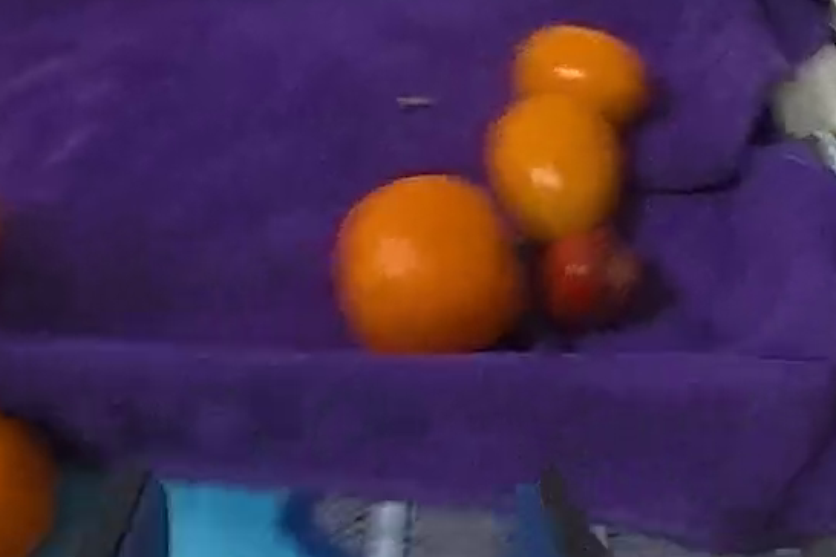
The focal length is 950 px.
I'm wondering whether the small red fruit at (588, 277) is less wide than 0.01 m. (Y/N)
N

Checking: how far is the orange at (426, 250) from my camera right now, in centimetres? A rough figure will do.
19 cm

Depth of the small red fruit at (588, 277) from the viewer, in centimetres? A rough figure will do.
21 cm

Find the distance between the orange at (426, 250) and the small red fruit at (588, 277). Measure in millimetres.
40 mm

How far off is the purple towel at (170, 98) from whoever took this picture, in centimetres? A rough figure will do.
30 cm

